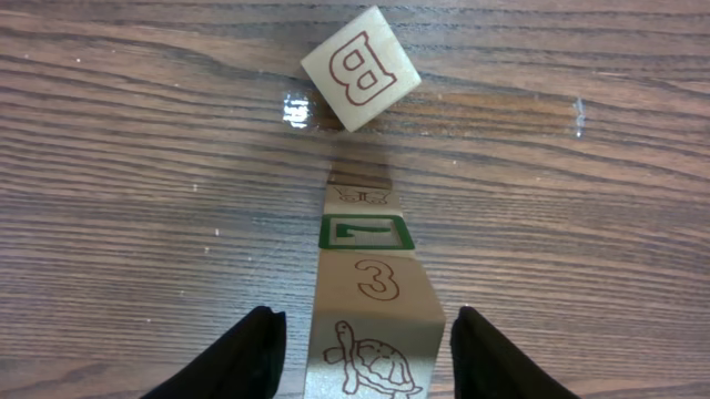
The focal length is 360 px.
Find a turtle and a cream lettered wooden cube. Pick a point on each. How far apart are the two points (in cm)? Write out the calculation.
Turtle: pixel (375, 365), depth: about 8.3 cm
Cream lettered wooden cube: pixel (358, 67), depth: about 11.8 cm
Offset across the image: about 8.2 cm
Depth offset = 11.8 - 8.3 = 3.5 cm
Total distance = sqrt(offset across the image^2 + depth offset^2) = sqrt(8.2^2 + 3.5^2) = 8.9 cm
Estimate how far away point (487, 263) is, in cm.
17.9
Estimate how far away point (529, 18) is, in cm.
14.5
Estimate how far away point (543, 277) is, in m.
0.184
